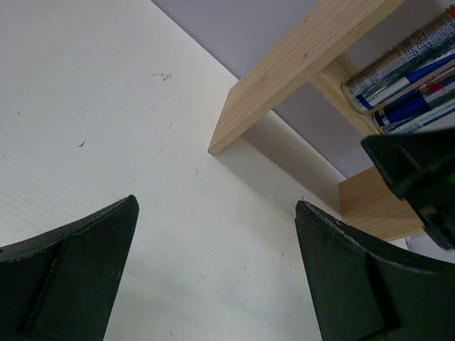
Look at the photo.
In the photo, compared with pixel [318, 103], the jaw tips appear lower.
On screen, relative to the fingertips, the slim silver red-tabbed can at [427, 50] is higher.
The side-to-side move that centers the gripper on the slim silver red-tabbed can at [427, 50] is 22.5 centimeters to the right.
